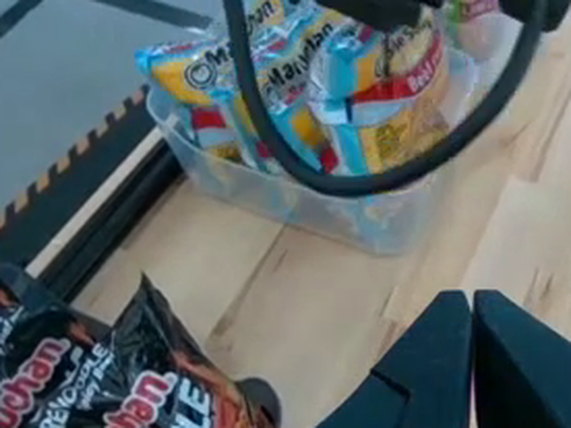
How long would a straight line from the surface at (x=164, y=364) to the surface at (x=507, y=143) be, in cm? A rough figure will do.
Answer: That's roughly 34 cm.
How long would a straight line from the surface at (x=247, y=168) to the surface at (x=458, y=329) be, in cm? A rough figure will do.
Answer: That's roughly 39 cm.
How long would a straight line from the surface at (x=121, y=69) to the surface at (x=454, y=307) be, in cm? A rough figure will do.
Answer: That's roughly 191 cm.
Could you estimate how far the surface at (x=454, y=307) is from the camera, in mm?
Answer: 95 mm or so.
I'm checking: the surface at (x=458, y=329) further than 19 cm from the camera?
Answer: No
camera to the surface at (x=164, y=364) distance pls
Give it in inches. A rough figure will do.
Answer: It's about 12 in away.
